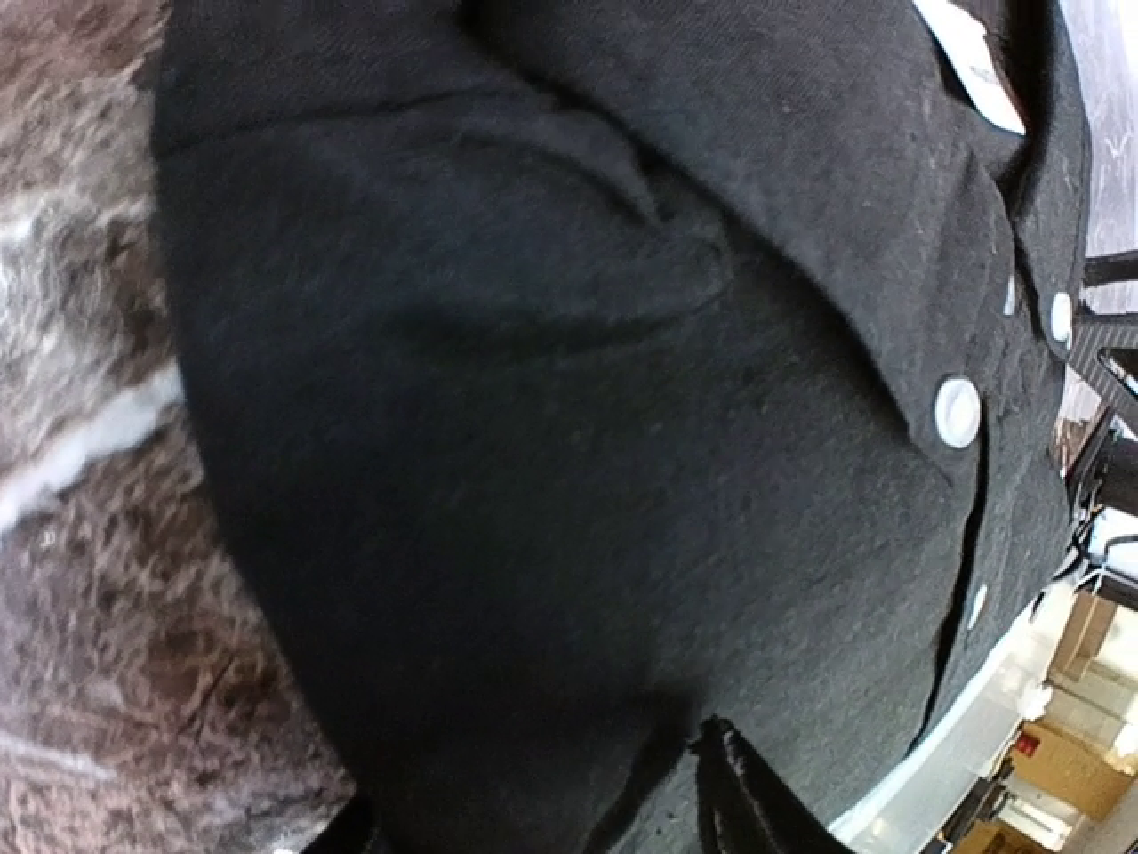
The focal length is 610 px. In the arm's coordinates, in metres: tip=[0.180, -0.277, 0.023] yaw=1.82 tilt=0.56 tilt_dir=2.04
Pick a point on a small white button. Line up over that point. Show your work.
Small white button: pixel (957, 399)
Where the gripper would land: (568, 752)
Gap right in the image ≈ 0.064 m
Gap up in the image ≈ 0.057 m
Image right, in the arm's axes = (cos(yaw), sin(yaw)) = (cos(1.82), sin(1.82)) = (-0.247, 0.969)
Image up, in the arm's axes = (-sin(yaw), cos(yaw)) = (-0.969, -0.247)
Move = gap right × image right + gap up × image up = 0.064 × (-0.247, 0.969) + 0.057 × (-0.969, -0.247) = (-0.071, 0.048) m
New position = tip + move = (0.180, -0.277) + (-0.071, 0.048) = (0.109, -0.229) m
Distance to move = √((-0.071)² + 0.048²) = 0.086 m
Lined up before the move (within 0.02 m)? 0.086 ≥ 0.02, so no
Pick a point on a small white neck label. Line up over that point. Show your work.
Small white neck label: pixel (957, 31)
Where the gripper would land: (568, 752)
Gap right in the image ≈ 0.068 m
Gap up in the image ≈ 0.121 m
Image right, in the arm's axes = (cos(yaw), sin(yaw)) = (cos(1.82), sin(1.82)) = (-0.247, 0.969)
Image up, in the arm's axes = (-sin(yaw), cos(yaw)) = (-0.969, -0.247)
Move = gap right × image right + gap up × image up = 0.068 × (-0.247, 0.969) + 0.121 × (-0.969, -0.247) = (-0.134, 0.036) m
New position = tip + move = (0.180, -0.277) + (-0.134, 0.036) = (0.046, -0.241) m
Distance to move = √((-0.134)² + 0.036²) = 0.139 m
Lined up before the move (within 0.02 m)? 0.139 ≥ 0.02, so no
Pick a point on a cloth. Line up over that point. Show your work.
Cloth: pixel (578, 306)
Where the gripper would land: (568, 752)
Gap right in the image ≈ -0.003 m
Gap up in the image ≈ 0.073 m
Image right, in the arm's axes = (cos(yaw), sin(yaw)) = (cos(1.82), sin(1.82)) = (-0.247, 0.969)
Image up, in the arm's axes = (-sin(yaw), cos(yaw)) = (-0.969, -0.247)
Move = gap right × image right + gap up × image up = -0.003 × (-0.247, 0.969) + 0.073 × (-0.969, -0.247) = (-0.070, -0.021) m
New position = tip + move = (0.180, -0.277) + (-0.070, -0.021) = (0.110, -0.298) m
Distance to move = √((-0.070)² + (-0.021)²) = 0.073 m
Lined up before the move (within 0.02 m)? 0.073 ≥ 0.02, so no
